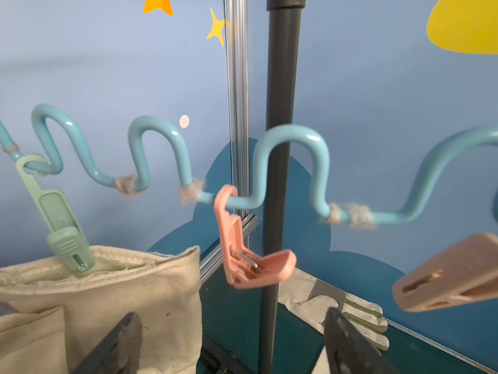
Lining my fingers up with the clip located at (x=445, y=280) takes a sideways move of 3 inches right.
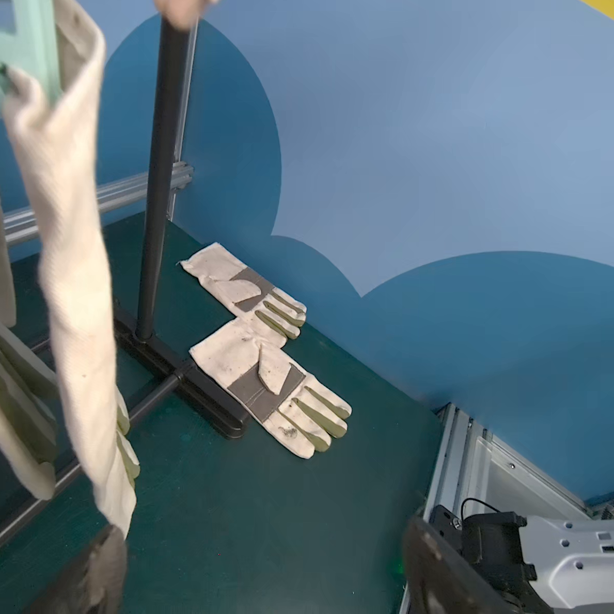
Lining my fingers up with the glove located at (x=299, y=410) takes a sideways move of 2 inches right.
